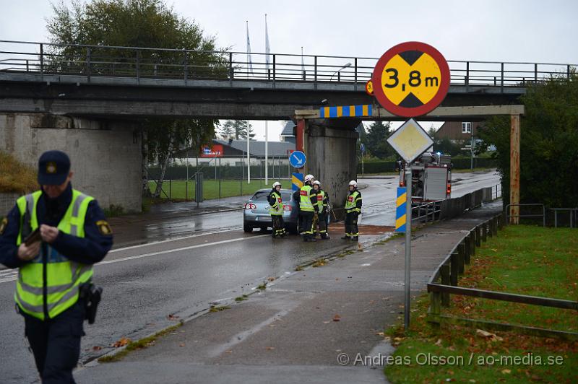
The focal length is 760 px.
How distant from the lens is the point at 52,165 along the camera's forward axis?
16.1ft

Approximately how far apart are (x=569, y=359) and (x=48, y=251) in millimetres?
4865

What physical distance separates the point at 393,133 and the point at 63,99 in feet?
79.7

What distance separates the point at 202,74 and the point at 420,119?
12462 millimetres

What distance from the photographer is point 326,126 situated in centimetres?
3194

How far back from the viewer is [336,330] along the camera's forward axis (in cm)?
897

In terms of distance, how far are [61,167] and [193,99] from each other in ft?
92.1

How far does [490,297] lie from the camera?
8.10 meters

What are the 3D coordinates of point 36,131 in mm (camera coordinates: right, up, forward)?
(-10118, 2446, 30406)

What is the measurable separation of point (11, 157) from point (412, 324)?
24.5 m

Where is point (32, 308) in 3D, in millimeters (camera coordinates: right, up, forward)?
(-1663, -757, 4926)

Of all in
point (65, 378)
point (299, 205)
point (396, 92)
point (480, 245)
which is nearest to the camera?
point (65, 378)

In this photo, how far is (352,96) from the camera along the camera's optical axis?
3453cm

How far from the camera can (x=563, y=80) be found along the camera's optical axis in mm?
32219

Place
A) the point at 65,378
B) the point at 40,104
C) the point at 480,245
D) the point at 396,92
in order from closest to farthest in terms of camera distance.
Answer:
1. the point at 65,378
2. the point at 396,92
3. the point at 480,245
4. the point at 40,104

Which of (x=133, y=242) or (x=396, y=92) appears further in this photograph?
(x=133, y=242)

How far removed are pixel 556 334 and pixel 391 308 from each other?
3110 mm

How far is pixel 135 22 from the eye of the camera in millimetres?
40406

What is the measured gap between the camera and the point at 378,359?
7.49 meters

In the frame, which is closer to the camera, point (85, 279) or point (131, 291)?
point (85, 279)

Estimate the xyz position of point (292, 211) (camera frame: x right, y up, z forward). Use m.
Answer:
(0.10, -0.61, 24.06)

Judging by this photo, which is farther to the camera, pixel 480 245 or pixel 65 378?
pixel 480 245

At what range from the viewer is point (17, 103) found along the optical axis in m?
30.5
